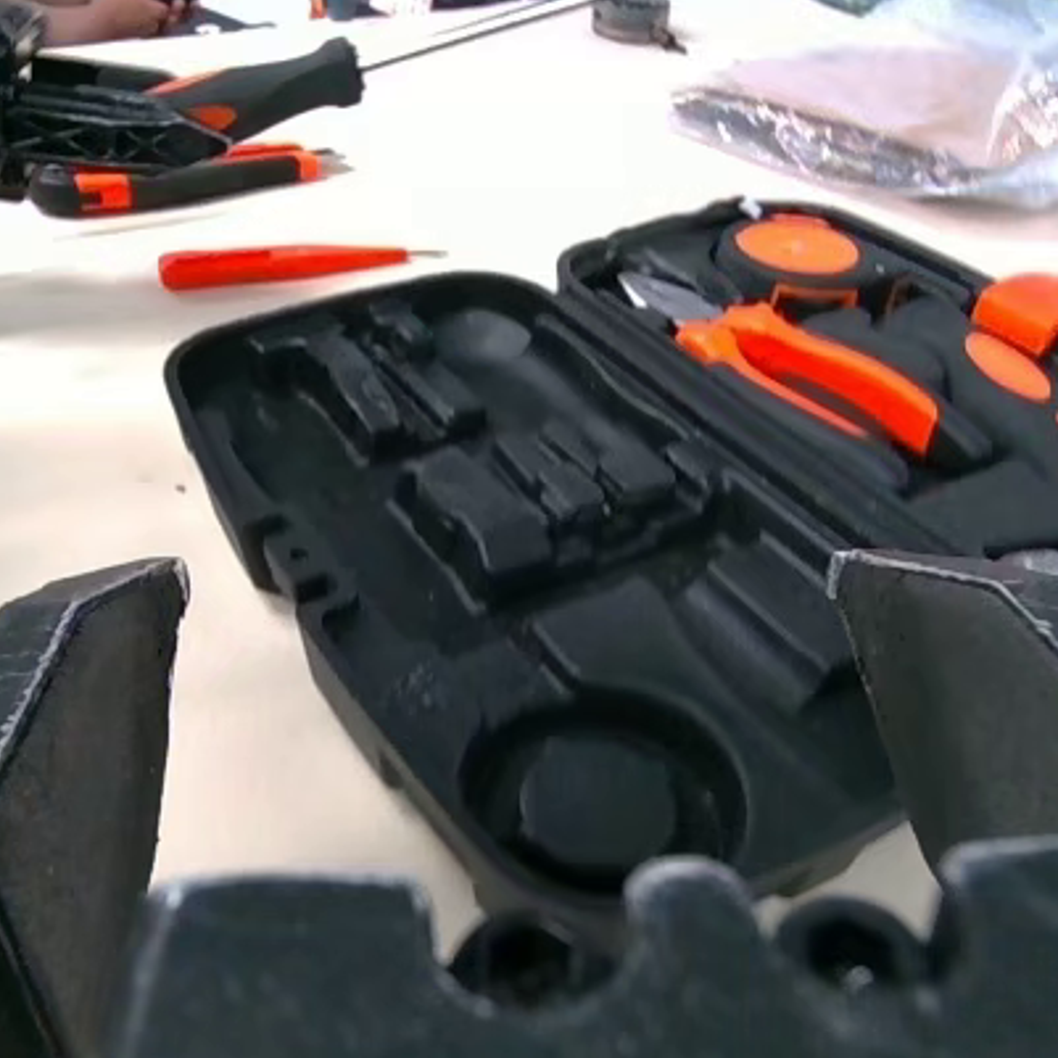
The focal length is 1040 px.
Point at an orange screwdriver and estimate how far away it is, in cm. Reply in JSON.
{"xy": [186, 270], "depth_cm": 42.0}
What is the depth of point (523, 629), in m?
0.26
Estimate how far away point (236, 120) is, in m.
0.38
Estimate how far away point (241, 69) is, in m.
0.38
